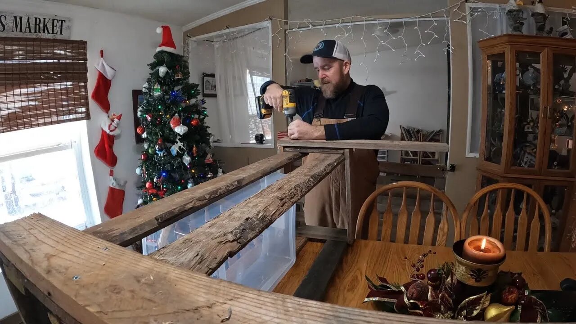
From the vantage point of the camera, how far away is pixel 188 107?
118 inches

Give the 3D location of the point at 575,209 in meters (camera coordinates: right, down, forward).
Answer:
(2.04, 0.34, 2.40)

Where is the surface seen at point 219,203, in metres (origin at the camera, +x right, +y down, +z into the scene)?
(-0.19, 0.12, 0.95)

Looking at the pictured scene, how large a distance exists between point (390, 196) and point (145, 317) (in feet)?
4.61

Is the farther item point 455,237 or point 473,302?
point 455,237

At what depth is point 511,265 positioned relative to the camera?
1.19m

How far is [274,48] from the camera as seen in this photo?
3445mm

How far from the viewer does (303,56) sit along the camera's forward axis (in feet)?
6.95

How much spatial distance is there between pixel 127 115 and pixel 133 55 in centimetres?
57

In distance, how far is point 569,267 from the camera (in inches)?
45.9

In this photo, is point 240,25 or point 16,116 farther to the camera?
point 240,25

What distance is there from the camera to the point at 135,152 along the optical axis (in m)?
3.27

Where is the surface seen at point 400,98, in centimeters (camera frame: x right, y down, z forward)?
(185, -104, 558)

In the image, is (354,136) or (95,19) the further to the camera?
(95,19)

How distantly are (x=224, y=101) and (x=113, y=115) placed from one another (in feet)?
4.07

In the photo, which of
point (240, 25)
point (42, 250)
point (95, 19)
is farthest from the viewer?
point (240, 25)

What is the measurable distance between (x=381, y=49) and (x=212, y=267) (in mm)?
5194

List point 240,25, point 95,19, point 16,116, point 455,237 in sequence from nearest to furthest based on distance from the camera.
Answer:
point 455,237 → point 16,116 → point 95,19 → point 240,25

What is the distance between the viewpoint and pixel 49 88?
2484mm

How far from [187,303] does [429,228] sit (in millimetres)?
1413

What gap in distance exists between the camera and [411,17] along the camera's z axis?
2939mm

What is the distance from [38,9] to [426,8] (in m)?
3.46

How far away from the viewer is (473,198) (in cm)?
151
